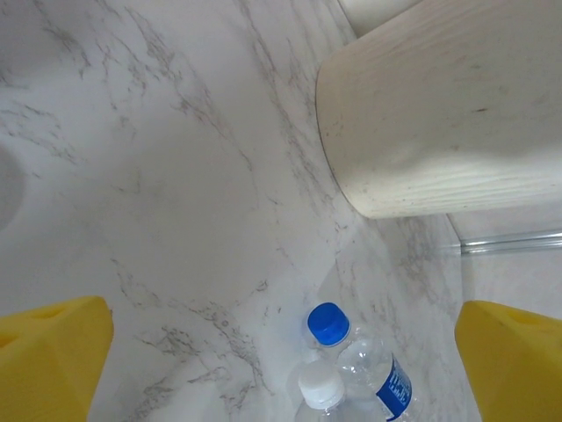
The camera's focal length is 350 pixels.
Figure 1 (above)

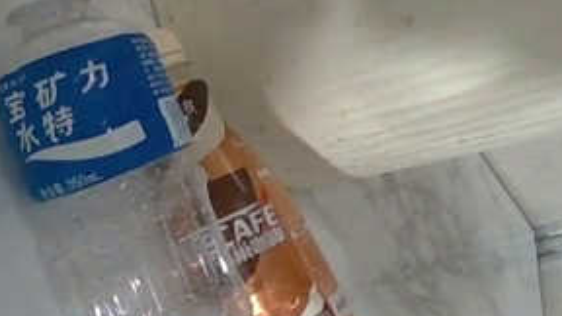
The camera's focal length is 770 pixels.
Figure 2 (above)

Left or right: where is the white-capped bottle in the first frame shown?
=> Right.
